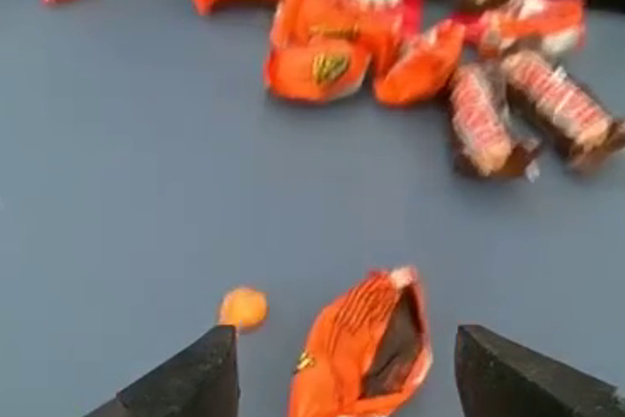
<question>The orange-red candy wrapper @ [364, 366] closer than 4.4cm to the fingertips?
1. Yes
2. No</question>
<answer>2.</answer>
<question>How long is a straight line from the fingertips to the brown candy @ [595, 135]?
1. 33cm
2. 23cm
3. 47cm</question>
<answer>2.</answer>
